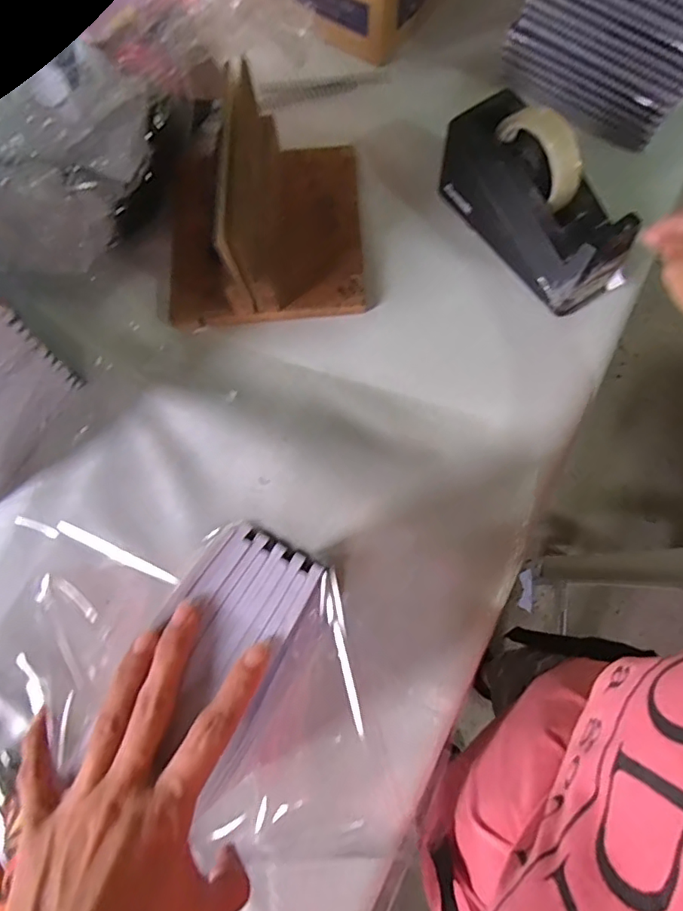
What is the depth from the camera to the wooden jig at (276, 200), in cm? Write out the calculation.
Edge pixels: (239, 58), (239, 326)
Real span parallel to the image plane ≈ 26.4 cm
Apparent span = 326 - 58 = 268 px
Focal length ≈ 530 px
Distance = focal length × real span / apparent span = 530 × 26.4 / 268 = 52.2 cm
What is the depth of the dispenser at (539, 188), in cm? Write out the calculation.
Edge pixels: (459, 114), (620, 286)
Real span parallel to the image plane ≈ 22.5 cm
Apparent span = √((620 - 459)² + (286 - 114)²) = 236 px
Distance = focal length × real span / apparent span = 530 × 22.5 / 236 = 50.5 cm
